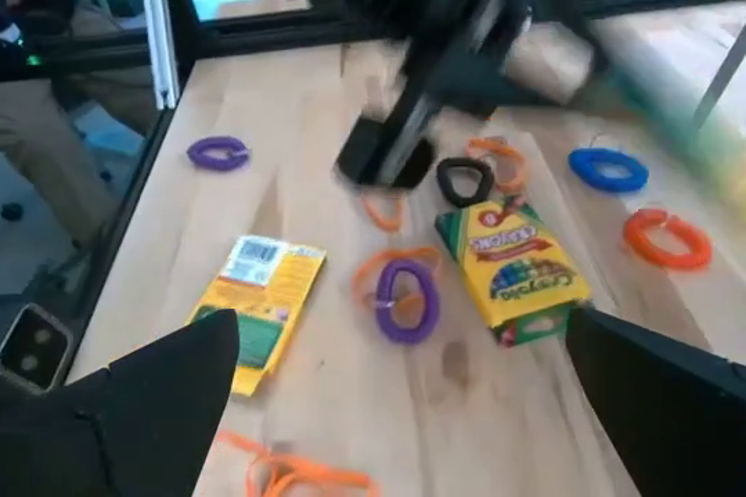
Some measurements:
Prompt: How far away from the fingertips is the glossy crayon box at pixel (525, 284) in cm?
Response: 20.5 cm

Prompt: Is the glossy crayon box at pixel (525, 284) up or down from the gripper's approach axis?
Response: down

